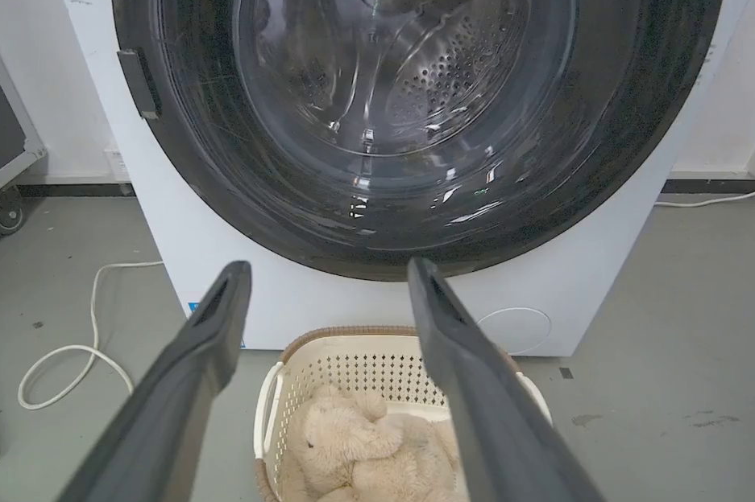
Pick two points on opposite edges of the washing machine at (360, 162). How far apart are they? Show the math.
True size ≈ 60.1 cm
Edge pixels: (125, 162), (673, 162)
Apparent size = 673 - 125 = 548 px
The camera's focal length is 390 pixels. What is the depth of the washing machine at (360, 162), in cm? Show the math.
Distance from the camera = focal length * true size / apparent size = 390 * 60.1 / 548 = 42.8 cm
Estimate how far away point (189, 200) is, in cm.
47.5
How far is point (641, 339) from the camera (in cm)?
67.5
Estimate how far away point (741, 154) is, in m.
0.932
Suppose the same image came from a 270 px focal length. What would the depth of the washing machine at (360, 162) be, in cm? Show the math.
Distance from the camera = focal length * true size / apparent size = 270 * 60.1 / 548 = 29.6 cm
